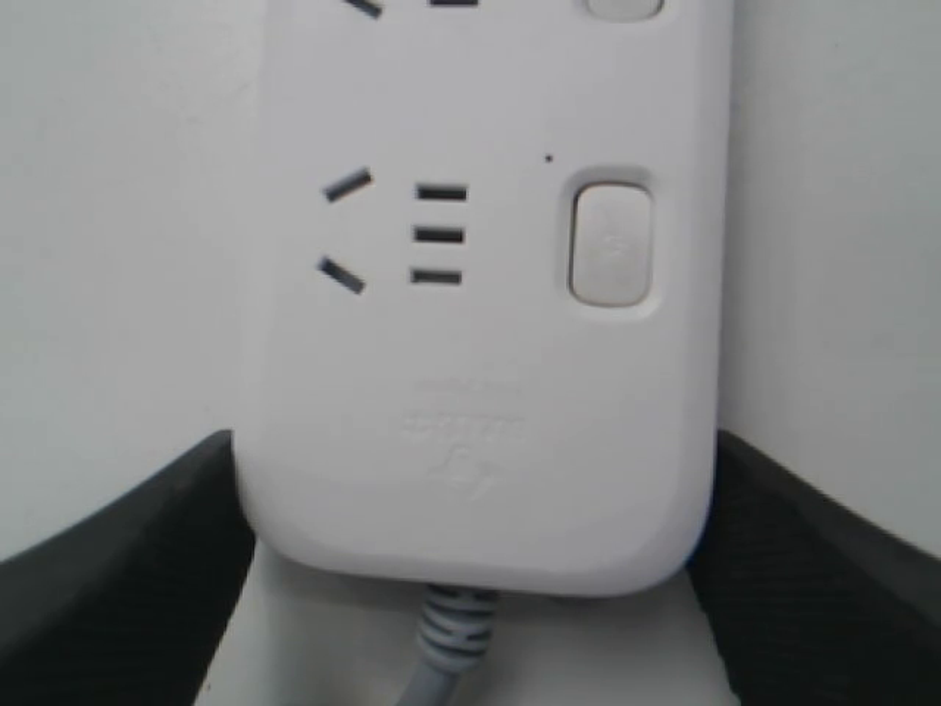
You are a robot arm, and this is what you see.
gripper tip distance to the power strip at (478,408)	2.6 centimeters
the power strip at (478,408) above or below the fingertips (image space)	above
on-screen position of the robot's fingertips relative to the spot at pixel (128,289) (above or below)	below
